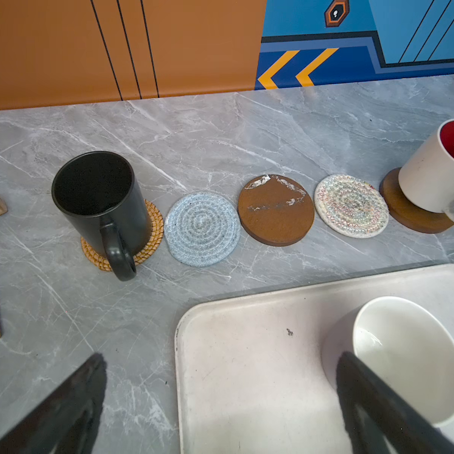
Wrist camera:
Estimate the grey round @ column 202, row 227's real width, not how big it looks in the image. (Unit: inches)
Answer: 4.0
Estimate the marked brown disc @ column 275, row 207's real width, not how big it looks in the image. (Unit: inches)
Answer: 4.2
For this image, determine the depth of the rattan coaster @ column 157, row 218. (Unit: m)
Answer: 0.354
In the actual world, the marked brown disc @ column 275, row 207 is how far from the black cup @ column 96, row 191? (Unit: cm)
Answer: 23.6
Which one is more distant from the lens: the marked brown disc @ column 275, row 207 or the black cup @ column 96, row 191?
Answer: marked brown disc
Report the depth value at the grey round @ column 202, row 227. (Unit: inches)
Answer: 13.7
